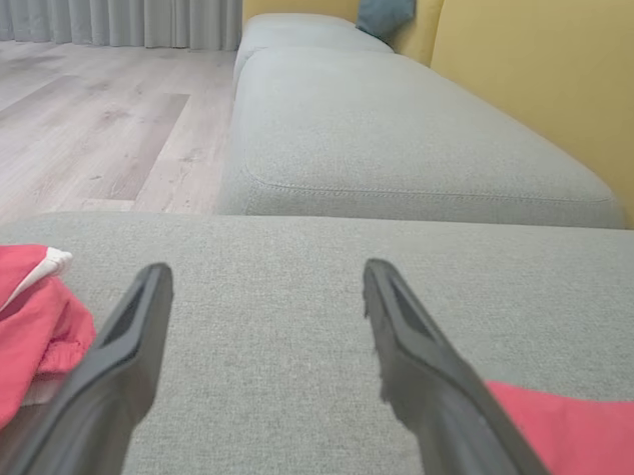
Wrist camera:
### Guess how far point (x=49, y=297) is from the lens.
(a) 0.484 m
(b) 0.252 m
(b) 0.252 m

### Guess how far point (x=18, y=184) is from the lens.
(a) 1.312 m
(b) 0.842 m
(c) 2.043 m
(a) 1.312 m

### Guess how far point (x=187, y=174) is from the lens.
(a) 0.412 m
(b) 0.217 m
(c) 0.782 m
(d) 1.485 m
(d) 1.485 m

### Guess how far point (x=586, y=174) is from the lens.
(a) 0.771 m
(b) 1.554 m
(a) 0.771 m

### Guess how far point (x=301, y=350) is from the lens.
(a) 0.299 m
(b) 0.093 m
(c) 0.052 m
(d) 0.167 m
(a) 0.299 m

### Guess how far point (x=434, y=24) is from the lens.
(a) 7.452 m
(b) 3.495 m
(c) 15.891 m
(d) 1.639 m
(d) 1.639 m

